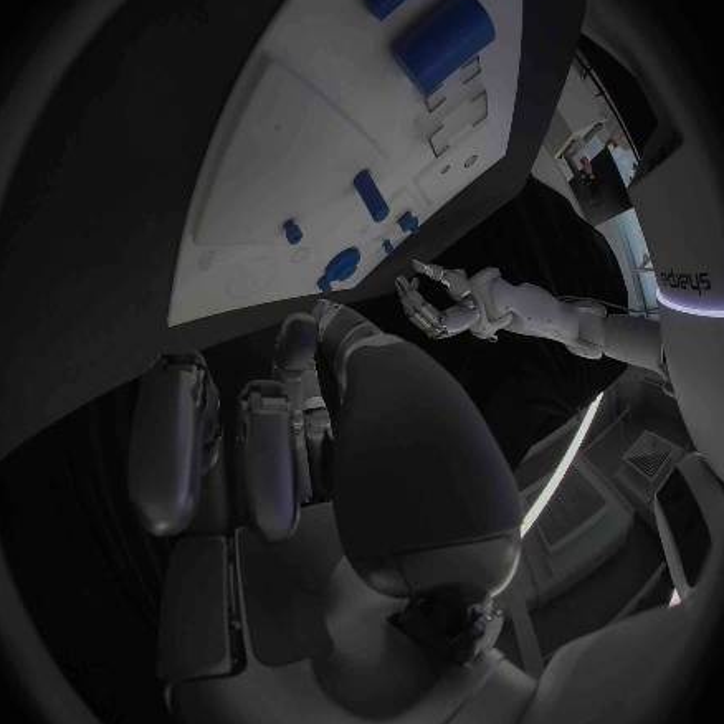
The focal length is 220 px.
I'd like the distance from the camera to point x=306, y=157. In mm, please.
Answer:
The range from the camera to point x=306, y=157 is 121 millimetres.
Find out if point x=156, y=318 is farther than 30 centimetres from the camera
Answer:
No.
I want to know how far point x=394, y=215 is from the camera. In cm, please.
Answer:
Point x=394, y=215 is at a depth of 29.1 centimetres.
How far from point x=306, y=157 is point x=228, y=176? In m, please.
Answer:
The estimated distance from point x=306, y=157 to point x=228, y=176 is 0.053 metres.
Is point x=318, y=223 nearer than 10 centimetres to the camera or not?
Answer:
No.
